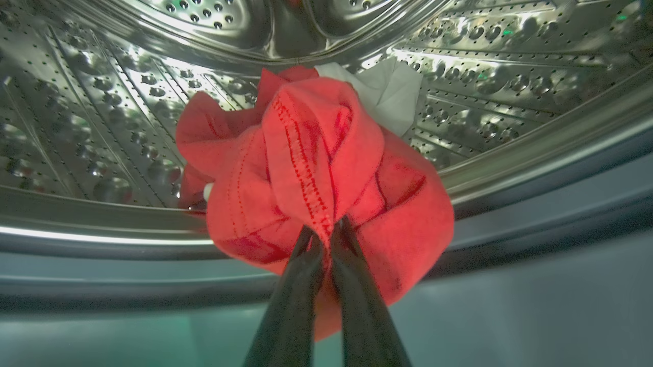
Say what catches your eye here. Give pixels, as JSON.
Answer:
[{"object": "bunched red garment", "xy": [317, 157]}]

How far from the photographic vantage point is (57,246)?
0.110 metres

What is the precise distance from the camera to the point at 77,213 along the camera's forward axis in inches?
4.71
